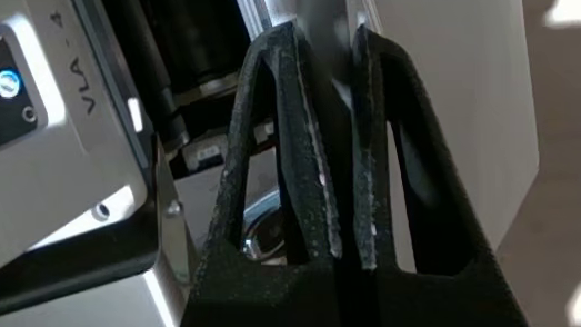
> What's the depth to the spot at pixel (26, 61)?
375 millimeters.
> Has the spot at pixel (317, 58) got more than 78 millimeters of space between it and the camera? Return a boolean.
True
> depth check: the spot at pixel (141, 229) beyond the spot at pixel (199, 102)? Return a boolean.
False
